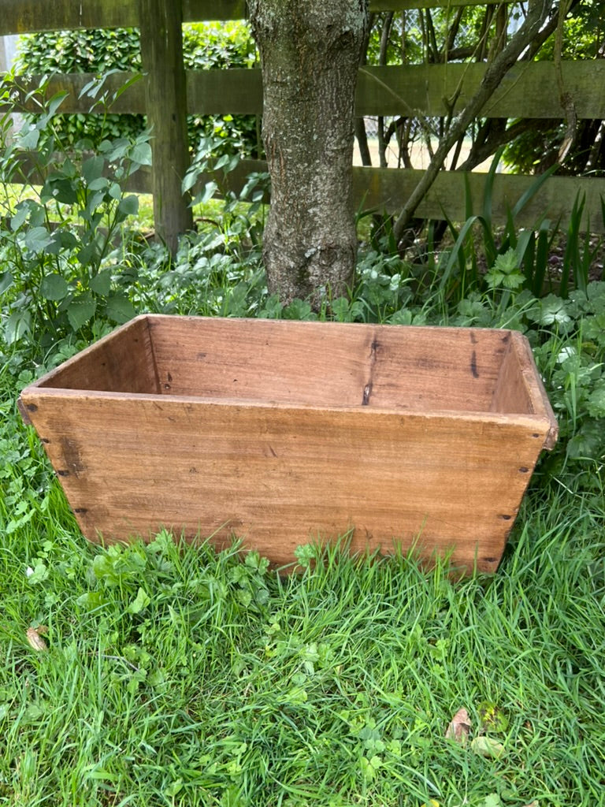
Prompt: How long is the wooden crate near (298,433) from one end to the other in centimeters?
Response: Approximately 72 cm.

